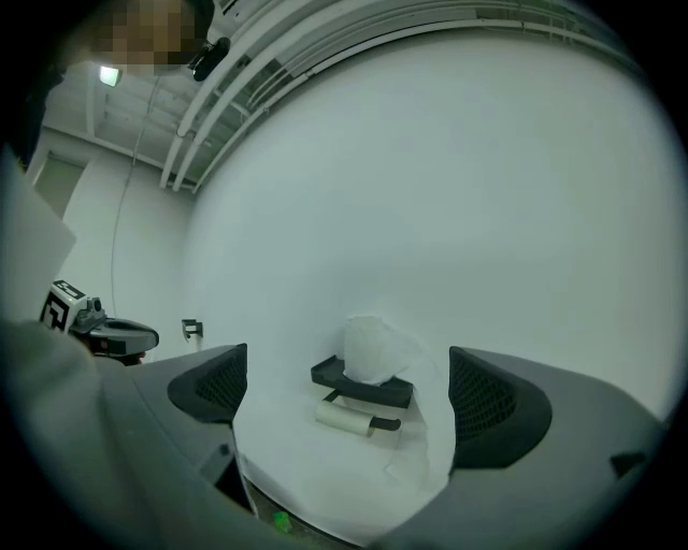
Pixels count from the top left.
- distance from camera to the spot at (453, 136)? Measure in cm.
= 26.4
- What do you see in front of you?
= Between two grey gripper fingers with black textured pads, I see a white wall with a small black shelf that has a white roll on top and another roll on a holder beneath, while another device and part of a person are off to the left.
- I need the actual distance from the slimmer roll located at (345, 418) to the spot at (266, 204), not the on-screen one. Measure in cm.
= 68.6
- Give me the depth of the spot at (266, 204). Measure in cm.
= 56.8
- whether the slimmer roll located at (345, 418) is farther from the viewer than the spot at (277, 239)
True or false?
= false
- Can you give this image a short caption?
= Gripper facing a wall-mounted paper roll holder
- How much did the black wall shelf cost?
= I can't tell what the shelf cost from this photo.
